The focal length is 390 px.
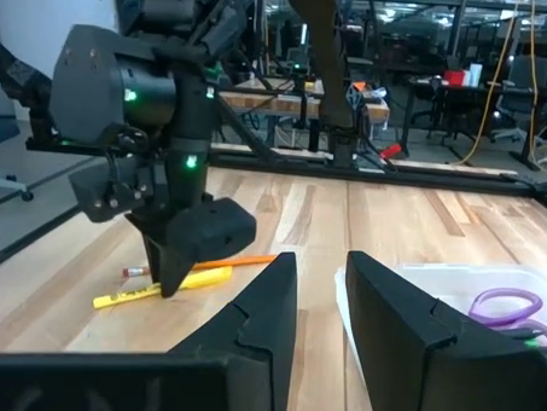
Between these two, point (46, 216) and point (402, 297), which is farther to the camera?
point (46, 216)

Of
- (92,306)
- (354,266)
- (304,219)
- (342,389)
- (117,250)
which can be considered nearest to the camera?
(354,266)

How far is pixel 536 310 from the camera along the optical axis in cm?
36.8

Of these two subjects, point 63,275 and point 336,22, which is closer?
point 63,275

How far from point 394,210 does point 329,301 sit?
0.914 ft

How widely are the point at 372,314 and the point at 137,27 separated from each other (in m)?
0.302

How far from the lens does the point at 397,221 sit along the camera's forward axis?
582 mm

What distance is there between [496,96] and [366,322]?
400.7cm

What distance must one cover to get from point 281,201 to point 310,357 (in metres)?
0.341

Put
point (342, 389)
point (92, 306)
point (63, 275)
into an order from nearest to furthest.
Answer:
point (342, 389) < point (92, 306) < point (63, 275)

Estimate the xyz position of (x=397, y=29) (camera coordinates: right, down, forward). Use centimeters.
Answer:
(120.2, -169.4, 371.8)

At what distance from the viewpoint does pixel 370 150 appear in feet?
2.642

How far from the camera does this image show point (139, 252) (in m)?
0.464

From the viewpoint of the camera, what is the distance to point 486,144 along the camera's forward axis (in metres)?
3.999

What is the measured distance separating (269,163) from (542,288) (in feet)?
1.636

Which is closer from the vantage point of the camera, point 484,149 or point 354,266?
point 354,266

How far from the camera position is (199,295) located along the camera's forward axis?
0.391 meters

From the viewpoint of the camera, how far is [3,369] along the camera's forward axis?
0.035m

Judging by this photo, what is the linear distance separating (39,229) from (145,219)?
23.9 centimetres

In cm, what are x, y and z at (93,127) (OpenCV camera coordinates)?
(-11.6, -5.0, 25.9)

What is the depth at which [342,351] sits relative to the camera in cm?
32.5

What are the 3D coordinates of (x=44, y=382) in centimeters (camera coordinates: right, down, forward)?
(-2.0, 1.5, 3.4)

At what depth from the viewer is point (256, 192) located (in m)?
0.662
